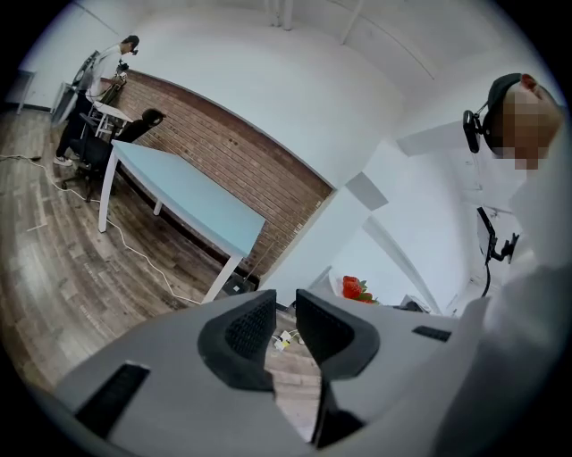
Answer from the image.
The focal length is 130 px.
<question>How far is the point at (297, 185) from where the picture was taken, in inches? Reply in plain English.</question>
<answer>The camera is separated from the point at (297, 185) by 52.3 inches.</answer>
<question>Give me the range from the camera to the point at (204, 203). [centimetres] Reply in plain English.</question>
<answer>The point at (204, 203) is at a depth of 73.9 centimetres.</answer>
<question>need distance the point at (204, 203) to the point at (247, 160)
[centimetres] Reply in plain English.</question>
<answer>distance from the point at (204, 203) to the point at (247, 160) is roughly 73.2 centimetres</answer>
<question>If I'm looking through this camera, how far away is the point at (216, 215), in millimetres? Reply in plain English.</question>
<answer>The z-distance from the camera to the point at (216, 215) is 728 millimetres.</answer>
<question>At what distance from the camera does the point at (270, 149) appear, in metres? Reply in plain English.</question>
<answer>From where the picture was taken, the point at (270, 149) is about 1.230 metres away.</answer>
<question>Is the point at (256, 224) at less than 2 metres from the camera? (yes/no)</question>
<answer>Yes.</answer>
